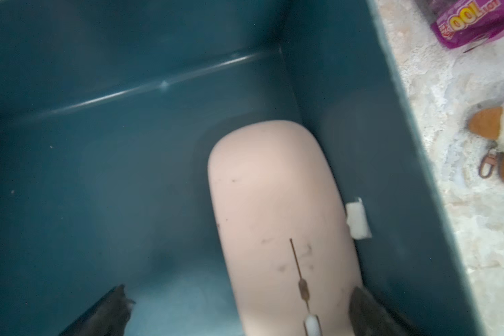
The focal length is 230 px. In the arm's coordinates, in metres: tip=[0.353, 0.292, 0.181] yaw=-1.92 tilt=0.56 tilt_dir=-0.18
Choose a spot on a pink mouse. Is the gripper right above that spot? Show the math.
Pink mouse: at (281, 242)
Spot straight below the gripper: (246, 294)
Gap right in the image ≈ 0.016 m
Gap up in the image ≈ 0.022 m
Image right, in the arm's axes = (cos(yaw), sin(yaw)) = (cos(-1.92), sin(-1.92)) = (-0.342, -0.940)
Image up, in the arm's axes = (-sin(yaw), cos(yaw)) = (0.940, -0.342)
Move = gap right × image right + gap up × image up = 0.016 × (-0.342, -0.940) + 0.022 × (0.940, -0.342) = (0.015, -0.023) m
Target = tip + move = (0.353, 0.292) + (0.015, -0.023) = (0.368, 0.269) m
Distance to move = √(0.015² + (-0.023)²) = 0.027 m
Lined up (within 0.02 m)? 0.027 ≥ 0.02, so no
